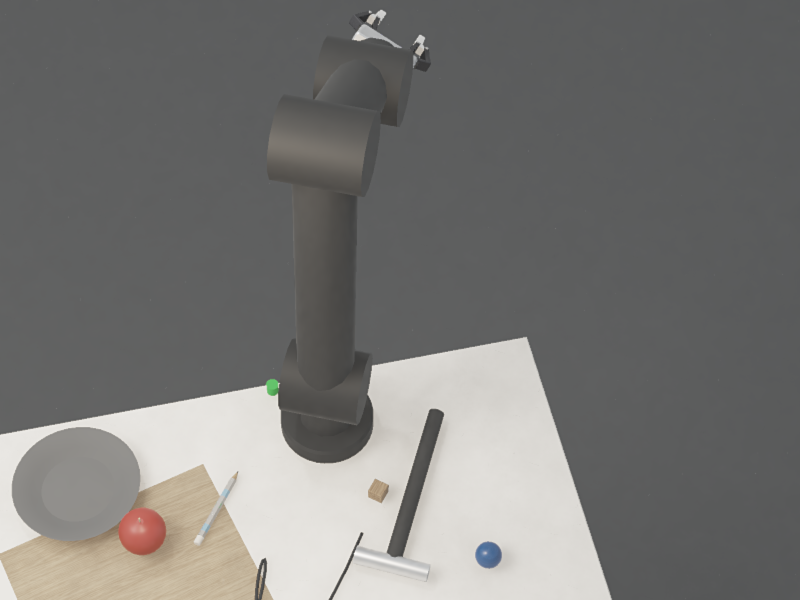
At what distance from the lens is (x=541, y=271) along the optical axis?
378.8 centimetres

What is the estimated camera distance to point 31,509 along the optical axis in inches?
94.80

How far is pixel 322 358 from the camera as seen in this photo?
2.29m

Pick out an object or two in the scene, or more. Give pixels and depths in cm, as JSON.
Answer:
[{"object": "ball", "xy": [488, 555], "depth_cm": 235.4}, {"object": "hammer", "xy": [407, 512], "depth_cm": 240.4}]

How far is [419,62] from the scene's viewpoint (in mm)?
2402

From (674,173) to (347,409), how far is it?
5.982ft

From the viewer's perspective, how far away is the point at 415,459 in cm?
245.9

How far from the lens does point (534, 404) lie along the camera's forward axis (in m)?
2.54

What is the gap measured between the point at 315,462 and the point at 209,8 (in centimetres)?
206.4

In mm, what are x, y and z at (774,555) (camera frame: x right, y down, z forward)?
(781, 533, 3393)

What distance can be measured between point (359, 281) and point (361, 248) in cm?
9.4

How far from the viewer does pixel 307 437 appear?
2.46 metres

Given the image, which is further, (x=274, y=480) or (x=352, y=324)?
(x=274, y=480)

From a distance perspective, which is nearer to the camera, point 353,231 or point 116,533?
point 353,231

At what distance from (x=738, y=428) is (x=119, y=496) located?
162.2 centimetres

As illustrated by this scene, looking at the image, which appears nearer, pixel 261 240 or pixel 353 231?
pixel 353 231

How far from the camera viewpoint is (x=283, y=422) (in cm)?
247.5

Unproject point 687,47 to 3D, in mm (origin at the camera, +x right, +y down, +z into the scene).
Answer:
(740, -650, 4191)
